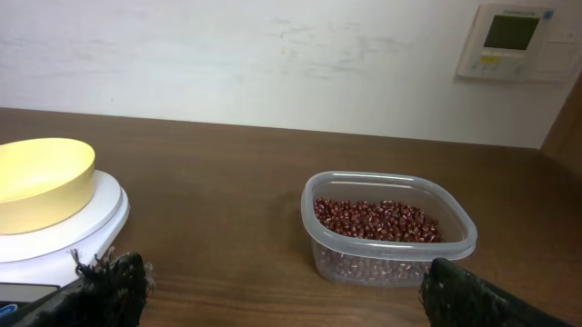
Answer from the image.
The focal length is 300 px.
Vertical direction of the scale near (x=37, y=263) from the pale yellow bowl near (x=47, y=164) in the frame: down
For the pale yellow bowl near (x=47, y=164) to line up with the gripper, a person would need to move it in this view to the right.
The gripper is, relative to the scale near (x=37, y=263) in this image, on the right.
